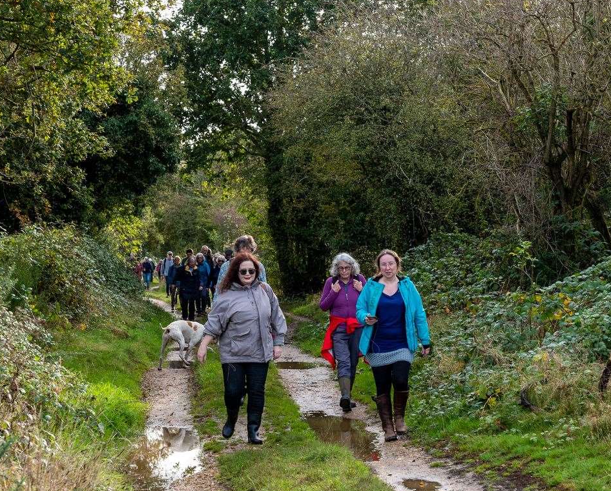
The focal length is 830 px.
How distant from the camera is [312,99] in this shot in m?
22.1

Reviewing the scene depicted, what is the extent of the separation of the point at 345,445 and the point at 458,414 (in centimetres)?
161

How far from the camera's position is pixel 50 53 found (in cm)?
1298

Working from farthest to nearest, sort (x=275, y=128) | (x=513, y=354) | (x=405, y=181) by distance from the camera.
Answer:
(x=275, y=128) > (x=405, y=181) > (x=513, y=354)

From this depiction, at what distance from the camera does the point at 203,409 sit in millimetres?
11752

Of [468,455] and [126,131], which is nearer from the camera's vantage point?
[468,455]

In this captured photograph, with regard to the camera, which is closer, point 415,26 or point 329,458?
point 329,458

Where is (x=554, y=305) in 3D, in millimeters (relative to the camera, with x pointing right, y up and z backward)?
(3428, -822, -11330)

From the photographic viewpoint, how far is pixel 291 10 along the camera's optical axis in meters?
32.2

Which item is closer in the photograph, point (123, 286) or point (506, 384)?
point (506, 384)

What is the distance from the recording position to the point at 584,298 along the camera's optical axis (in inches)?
444

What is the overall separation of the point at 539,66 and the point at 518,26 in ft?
2.89

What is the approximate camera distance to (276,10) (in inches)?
1245

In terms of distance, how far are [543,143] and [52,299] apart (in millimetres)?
10122

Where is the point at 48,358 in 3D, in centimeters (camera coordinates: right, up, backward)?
(-353, -155, -1138)

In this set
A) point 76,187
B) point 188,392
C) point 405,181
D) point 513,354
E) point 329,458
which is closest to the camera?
point 329,458

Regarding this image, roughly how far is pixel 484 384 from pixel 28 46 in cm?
852

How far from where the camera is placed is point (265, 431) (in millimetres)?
10082

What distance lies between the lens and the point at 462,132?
18.9m

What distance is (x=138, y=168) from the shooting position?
89.3 ft

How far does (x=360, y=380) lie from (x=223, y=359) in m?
4.98

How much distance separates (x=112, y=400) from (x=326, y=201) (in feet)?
48.2

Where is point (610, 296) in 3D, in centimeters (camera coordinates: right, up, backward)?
(391, -65, -1055)
